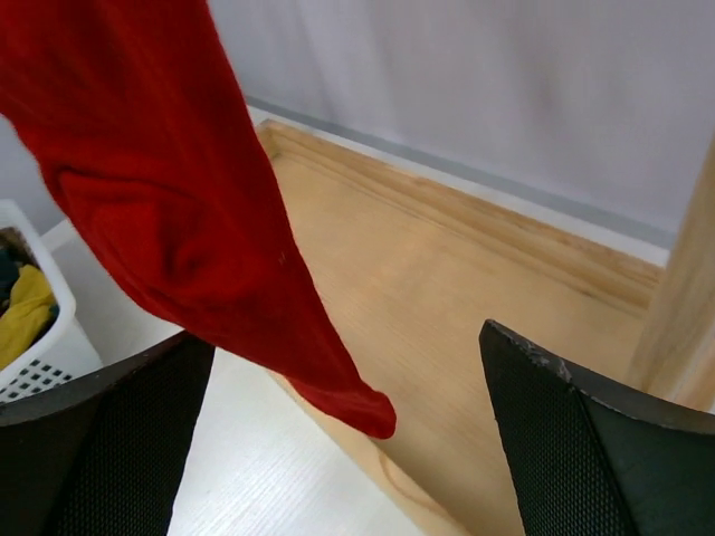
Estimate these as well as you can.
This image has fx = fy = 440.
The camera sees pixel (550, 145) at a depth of 424 mm.
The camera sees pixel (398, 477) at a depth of 260 mm.
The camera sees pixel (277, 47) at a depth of 649 mm.
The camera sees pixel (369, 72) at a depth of 540 mm.
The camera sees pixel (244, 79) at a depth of 804 mm.
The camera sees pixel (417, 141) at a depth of 567 mm.
